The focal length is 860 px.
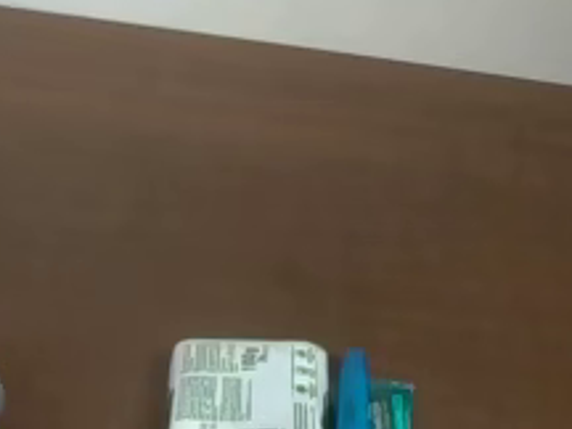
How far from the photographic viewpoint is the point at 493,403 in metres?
0.344

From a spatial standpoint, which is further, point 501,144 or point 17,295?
point 501,144

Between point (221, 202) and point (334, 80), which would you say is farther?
point (334, 80)

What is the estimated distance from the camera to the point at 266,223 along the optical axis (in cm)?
43.1

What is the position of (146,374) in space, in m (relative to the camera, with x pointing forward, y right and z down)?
(0.339, -0.052, 0.061)

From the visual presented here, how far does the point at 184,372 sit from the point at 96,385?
1.93 inches

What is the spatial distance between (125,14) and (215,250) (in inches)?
11.07

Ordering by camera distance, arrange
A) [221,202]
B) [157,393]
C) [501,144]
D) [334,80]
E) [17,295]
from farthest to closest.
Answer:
[334,80]
[501,144]
[221,202]
[17,295]
[157,393]

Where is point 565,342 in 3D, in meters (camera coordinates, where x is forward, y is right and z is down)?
(0.379, 0.124, 0.057)

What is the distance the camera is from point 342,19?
1.994 feet

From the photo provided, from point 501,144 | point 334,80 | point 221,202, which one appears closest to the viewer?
point 221,202

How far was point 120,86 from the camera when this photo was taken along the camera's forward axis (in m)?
0.539

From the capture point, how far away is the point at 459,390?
34.8cm

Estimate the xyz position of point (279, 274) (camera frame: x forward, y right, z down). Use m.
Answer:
(0.399, -0.002, 0.027)

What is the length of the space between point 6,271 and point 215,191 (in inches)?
4.52

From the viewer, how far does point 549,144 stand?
1.753ft

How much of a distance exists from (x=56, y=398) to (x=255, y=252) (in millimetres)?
121

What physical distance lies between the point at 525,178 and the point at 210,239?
0.642ft

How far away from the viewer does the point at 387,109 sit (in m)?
0.550

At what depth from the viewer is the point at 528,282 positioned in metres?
0.411

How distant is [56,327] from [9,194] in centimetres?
10.1

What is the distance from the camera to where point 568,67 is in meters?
0.610

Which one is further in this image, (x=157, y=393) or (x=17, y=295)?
(x=17, y=295)
